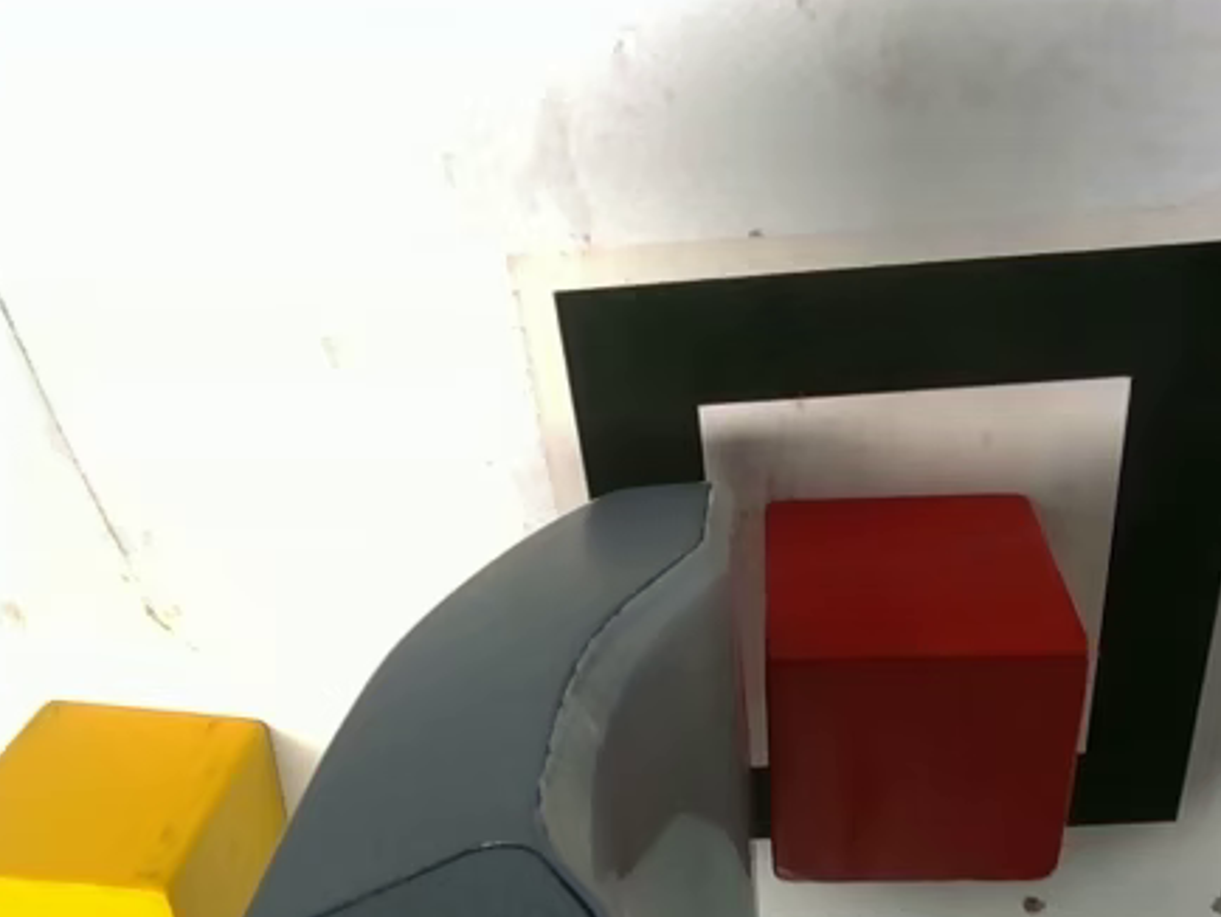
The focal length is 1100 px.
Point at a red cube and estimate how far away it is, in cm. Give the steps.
Location: (924, 648)
Opposite edges: (766, 687), (1084, 687)
Size in the image = 1084 - 766 = 318 px
Physical size ≈ 3.8 cm
Distance from the camera = focal length · physical size / size in the image = 1100 · 3.8 / 318 = 13.1 cm
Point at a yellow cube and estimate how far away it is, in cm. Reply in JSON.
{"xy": [85, 887], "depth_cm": 16.3}
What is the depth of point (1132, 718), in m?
0.188
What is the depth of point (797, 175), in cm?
14.1
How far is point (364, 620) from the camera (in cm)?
18.3
